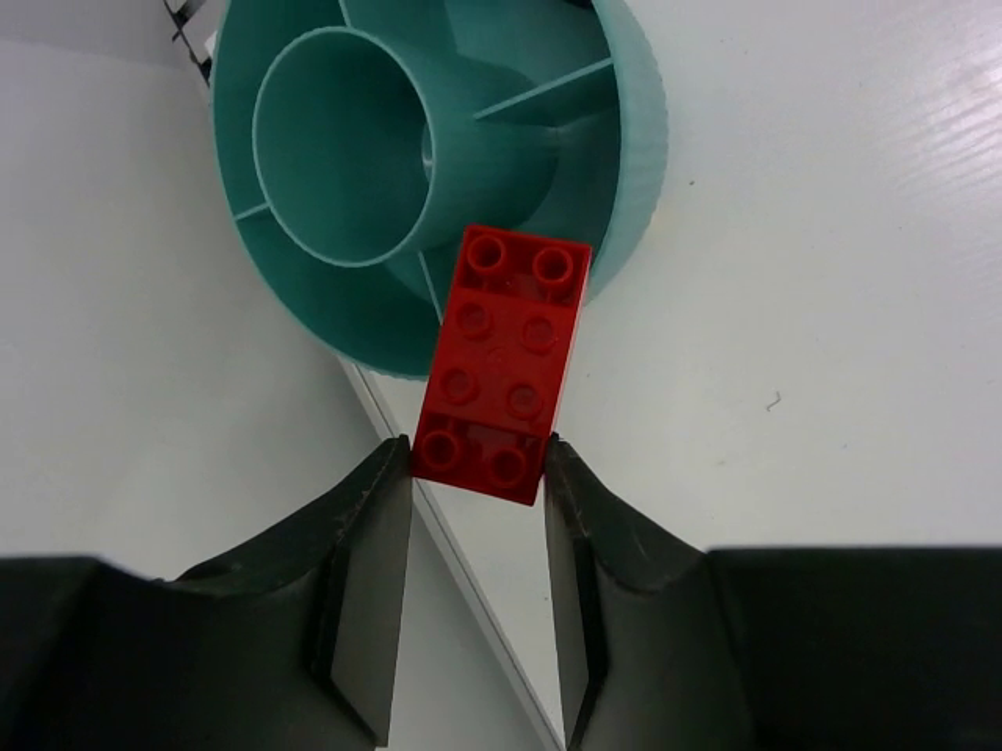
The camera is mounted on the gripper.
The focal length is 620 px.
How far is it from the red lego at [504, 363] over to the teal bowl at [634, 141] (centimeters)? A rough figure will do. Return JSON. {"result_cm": 7}
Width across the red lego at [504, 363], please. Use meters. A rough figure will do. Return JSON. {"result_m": 0.03}
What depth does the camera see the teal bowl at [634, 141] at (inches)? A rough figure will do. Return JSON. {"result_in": 6}
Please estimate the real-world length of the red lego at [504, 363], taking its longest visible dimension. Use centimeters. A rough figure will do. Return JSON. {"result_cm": 6}
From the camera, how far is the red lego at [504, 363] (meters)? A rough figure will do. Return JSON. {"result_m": 0.15}
